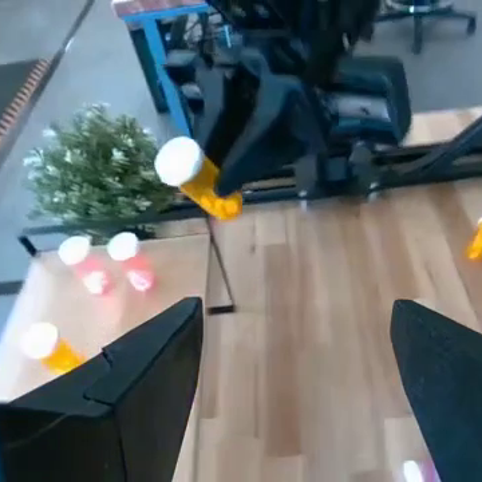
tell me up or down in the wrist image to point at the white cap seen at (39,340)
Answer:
down
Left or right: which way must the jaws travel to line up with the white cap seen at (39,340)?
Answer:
left
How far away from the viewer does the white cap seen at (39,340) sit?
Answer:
32.7 cm
